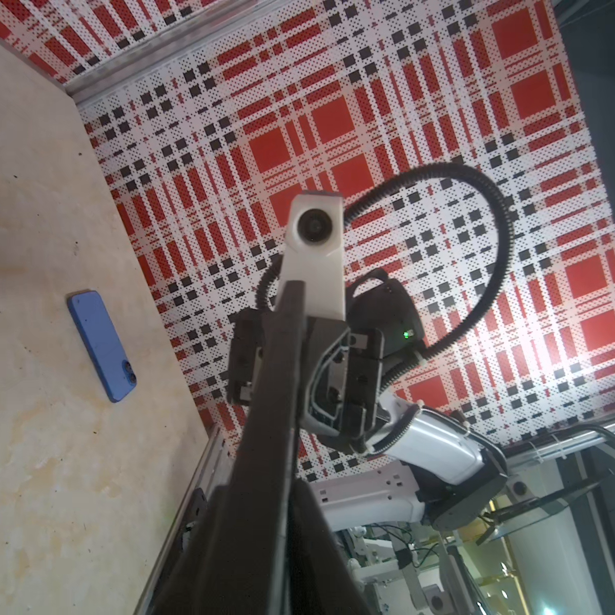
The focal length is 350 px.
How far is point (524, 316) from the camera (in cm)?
72.8
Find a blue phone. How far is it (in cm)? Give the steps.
Pixel: (86, 306)
Edges: (80, 292), (126, 395)
Span in pixels = √((126 - 80)² + (395 - 292)²) = 113 px
True span ≈ 14.6 cm
Distance from the camera = focal length · true span / span in pixels = 350 · 14.6 / 113 = 45.2 cm
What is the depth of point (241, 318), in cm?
23.5
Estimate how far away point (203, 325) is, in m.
0.780
